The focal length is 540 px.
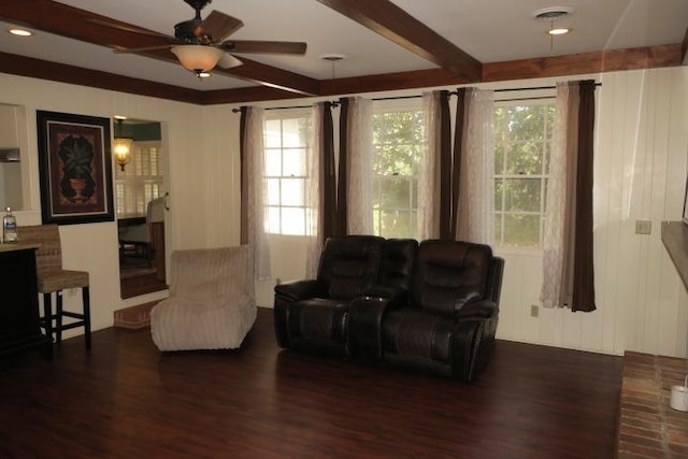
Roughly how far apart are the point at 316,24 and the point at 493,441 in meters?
2.83

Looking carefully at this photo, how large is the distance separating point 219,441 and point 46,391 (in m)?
1.56

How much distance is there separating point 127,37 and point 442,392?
3.20 metres

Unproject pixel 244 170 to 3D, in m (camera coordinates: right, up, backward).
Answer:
(-1.12, 0.66, -6.12)

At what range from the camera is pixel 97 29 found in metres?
3.34

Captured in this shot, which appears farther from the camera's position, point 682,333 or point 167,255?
point 167,255

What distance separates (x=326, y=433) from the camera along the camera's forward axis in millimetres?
3215

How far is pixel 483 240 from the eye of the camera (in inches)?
194

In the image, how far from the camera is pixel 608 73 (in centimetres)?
444

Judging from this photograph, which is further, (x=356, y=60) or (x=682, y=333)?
(x=356, y=60)

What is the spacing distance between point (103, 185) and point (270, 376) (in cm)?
276

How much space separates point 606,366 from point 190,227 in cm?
462

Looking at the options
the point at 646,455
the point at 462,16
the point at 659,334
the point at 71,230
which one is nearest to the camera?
the point at 646,455

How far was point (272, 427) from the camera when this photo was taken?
10.8 ft

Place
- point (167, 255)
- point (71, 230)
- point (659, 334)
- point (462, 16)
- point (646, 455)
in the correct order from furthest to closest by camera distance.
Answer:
point (167, 255) > point (71, 230) > point (659, 334) > point (462, 16) > point (646, 455)

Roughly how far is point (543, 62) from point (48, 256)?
4595 mm

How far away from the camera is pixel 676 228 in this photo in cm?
367

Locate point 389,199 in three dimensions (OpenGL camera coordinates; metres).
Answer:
(0.47, 0.31, -5.57)

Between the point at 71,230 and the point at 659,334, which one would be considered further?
the point at 71,230

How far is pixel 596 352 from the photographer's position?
4676mm

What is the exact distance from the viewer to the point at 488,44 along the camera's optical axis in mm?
4168

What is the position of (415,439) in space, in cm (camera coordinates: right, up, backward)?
(41, -121, -314)

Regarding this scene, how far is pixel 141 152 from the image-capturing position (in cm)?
920
